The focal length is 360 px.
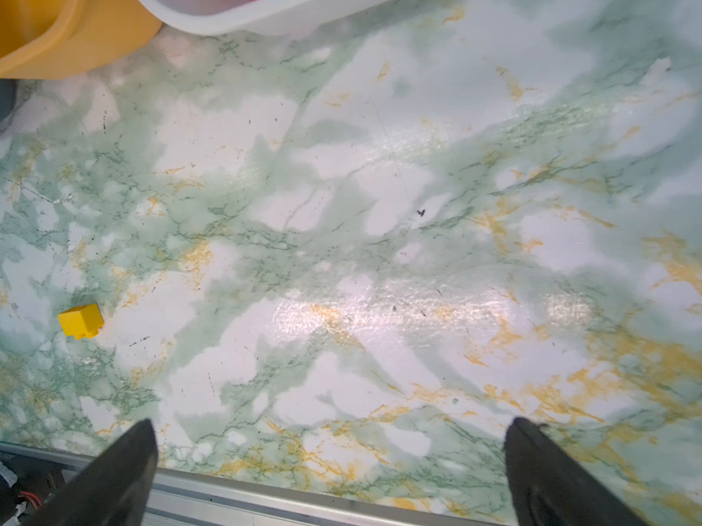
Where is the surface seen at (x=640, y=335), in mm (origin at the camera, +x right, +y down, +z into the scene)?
(133, 31, 178)

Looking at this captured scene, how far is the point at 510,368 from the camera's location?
0.660 feet

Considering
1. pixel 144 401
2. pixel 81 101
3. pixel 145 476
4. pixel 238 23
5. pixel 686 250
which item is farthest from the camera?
pixel 144 401

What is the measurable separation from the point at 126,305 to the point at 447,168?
0.869 ft

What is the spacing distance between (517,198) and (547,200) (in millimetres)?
12

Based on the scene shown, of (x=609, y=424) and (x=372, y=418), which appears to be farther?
(x=372, y=418)

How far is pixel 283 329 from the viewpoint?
0.240 m

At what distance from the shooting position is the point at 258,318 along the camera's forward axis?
24.4cm

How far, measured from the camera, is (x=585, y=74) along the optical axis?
153 mm

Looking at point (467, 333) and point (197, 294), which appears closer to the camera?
point (467, 333)

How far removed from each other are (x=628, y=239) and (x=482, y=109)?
8.5cm

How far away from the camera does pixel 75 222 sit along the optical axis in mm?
274

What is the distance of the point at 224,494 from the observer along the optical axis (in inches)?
12.12

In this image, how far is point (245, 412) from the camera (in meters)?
0.273

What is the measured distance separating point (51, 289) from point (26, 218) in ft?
0.206

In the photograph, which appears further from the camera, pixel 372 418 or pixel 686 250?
pixel 372 418

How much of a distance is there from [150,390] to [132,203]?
6.10 inches

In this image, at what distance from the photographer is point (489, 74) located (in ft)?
0.532

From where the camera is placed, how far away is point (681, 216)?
0.522ft

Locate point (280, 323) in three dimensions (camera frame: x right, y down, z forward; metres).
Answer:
(-0.047, 0.037, 0.239)

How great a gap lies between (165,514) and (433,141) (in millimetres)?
395

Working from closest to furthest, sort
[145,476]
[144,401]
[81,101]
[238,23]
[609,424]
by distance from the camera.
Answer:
1. [145,476]
2. [238,23]
3. [609,424]
4. [81,101]
5. [144,401]

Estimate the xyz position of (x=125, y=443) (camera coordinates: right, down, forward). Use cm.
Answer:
(-5.3, 3.9, 8.3)
